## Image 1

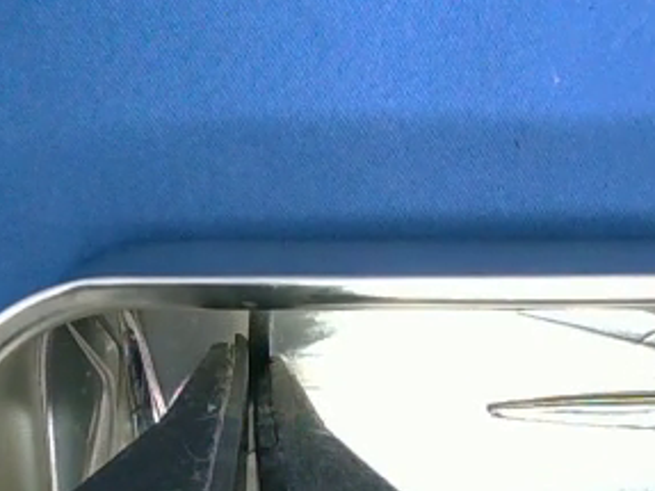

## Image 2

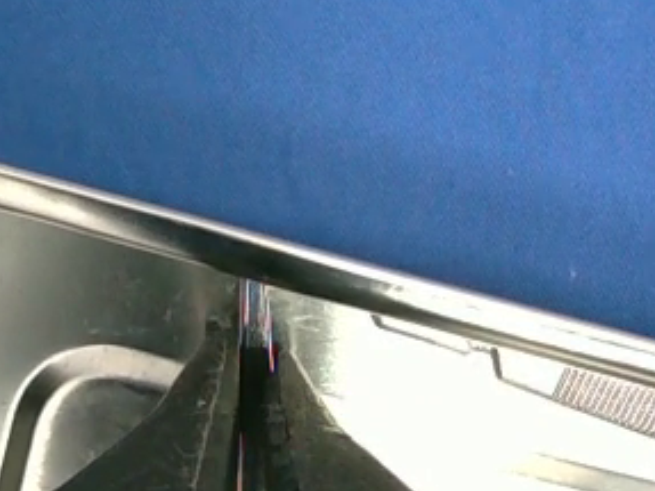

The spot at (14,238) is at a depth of 15cm.
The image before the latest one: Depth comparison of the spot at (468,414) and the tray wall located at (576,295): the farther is the spot at (468,414).
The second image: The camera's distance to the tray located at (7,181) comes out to 13cm.
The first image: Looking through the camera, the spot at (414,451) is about 18cm away.
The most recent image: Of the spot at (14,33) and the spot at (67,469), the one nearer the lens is the spot at (14,33).
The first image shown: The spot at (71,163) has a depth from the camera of 16cm.
